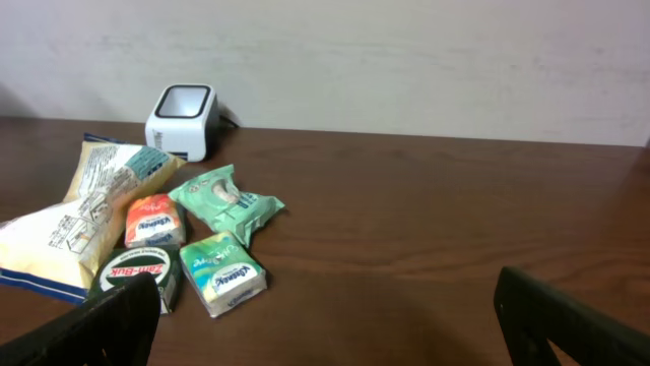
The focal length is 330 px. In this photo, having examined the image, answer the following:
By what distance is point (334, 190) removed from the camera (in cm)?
43.9

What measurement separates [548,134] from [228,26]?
0.594 meters

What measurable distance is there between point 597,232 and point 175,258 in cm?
45.2

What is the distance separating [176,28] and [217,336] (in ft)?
1.635

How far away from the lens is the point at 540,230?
0.373 metres

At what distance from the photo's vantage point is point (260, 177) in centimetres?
46.5

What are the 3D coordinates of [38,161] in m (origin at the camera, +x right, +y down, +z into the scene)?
(-0.433, -0.031, 0.498)

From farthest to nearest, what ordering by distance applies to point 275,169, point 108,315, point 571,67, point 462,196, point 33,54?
point 33,54 > point 571,67 > point 275,169 > point 462,196 > point 108,315

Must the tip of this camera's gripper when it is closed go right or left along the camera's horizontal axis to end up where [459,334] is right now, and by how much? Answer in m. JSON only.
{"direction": "right", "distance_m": 0.110}

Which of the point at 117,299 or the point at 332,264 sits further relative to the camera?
the point at 332,264

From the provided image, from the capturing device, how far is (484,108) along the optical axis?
57.7 centimetres

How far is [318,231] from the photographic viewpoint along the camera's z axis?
369mm

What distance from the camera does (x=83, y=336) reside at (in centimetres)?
6.5

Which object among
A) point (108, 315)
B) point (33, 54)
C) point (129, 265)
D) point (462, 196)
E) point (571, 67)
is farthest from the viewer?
point (33, 54)

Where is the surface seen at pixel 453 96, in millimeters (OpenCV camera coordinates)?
(228, -148, 570)

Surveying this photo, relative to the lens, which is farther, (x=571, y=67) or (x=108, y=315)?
(x=571, y=67)

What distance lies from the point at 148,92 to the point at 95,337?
63.4 centimetres

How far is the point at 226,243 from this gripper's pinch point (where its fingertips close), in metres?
0.228

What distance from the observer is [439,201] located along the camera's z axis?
0.418 m

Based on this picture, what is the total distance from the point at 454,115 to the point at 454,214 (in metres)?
0.258

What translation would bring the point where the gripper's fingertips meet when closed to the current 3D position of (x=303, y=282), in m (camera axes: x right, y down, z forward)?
(-0.017, 0.058, 0.211)

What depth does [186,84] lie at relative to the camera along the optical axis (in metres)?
0.541

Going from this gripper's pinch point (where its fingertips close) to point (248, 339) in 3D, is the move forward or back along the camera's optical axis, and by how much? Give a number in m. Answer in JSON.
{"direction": "forward", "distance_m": 0.162}

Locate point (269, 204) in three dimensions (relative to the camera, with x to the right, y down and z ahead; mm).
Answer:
(-56, 25, 356)

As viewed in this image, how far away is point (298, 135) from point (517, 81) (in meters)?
0.383

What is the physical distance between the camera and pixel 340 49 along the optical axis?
1.782ft

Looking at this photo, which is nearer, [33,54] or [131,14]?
[131,14]
